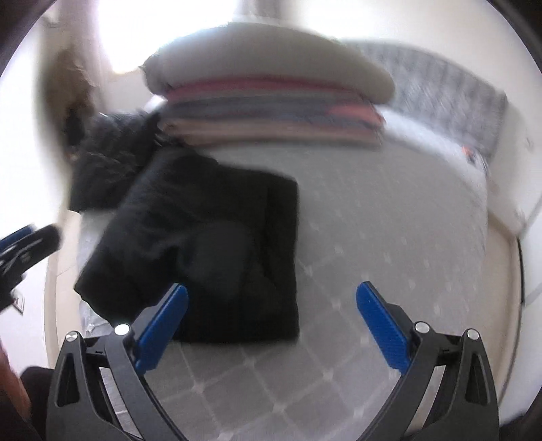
camera to the spot at pixel (284, 248) longer than camera to the spot at pixel (120, 308)? Answer yes or no.
Answer: yes
Give me the depth of the spot at pixel (138, 93). Answer in a sentence.
Answer: The camera is 182.1 centimetres from the spot at pixel (138, 93).
Give me the range from the camera to the spot at pixel (400, 103). Tell me briefly.
Answer: 131.0 centimetres, roughly.
When you look at this picture and think about how far things are from the camera, which would you say is nearer, the spot at pixel (409, 105) or the spot at pixel (158, 229)? Answer in a sentence.
Answer: The spot at pixel (158, 229) sits closer.
Estimate, in the real 3D scene, the distance from the spot at pixel (164, 271) to the spot at pixel (400, 103). Tell me briefly.
Answer: approx 198.7 centimetres
Say how far the spot at pixel (409, 105) is from the spot at pixel (138, 93). Answer in a sentence.
Answer: I'd say 298.2 centimetres.
